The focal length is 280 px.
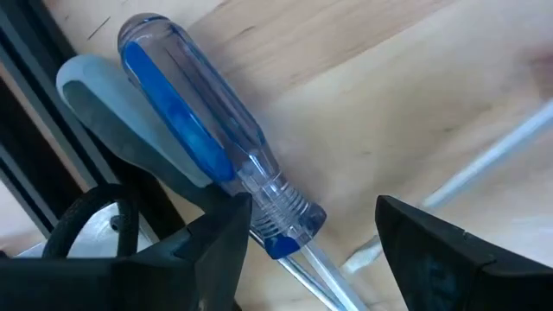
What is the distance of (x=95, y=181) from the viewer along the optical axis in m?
0.136

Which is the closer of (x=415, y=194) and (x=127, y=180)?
(x=415, y=194)

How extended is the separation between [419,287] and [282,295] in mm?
89

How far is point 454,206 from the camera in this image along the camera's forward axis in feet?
0.358

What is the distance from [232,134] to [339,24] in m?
0.054

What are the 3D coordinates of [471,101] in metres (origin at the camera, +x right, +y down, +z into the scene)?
(0.067, -0.020, 0.096)

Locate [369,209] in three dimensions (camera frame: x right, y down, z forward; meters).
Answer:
(0.038, 0.022, 0.119)

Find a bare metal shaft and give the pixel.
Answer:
[334, 276]

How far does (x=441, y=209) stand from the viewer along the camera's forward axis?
11.1 cm

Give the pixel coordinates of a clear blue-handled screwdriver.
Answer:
[194,130]

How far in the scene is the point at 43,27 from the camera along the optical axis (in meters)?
0.127

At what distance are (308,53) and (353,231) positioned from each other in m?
0.078

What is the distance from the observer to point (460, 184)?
0.348 ft

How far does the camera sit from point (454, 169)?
10.5 cm

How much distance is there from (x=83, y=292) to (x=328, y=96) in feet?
0.308

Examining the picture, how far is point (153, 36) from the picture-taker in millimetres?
97

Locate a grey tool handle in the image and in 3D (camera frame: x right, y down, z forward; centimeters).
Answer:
(113, 113), at (-6.6, -1.8, 11.1)

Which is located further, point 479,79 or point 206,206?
point 206,206

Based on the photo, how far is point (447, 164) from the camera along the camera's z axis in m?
0.105

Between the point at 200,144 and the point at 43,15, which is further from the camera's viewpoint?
the point at 43,15
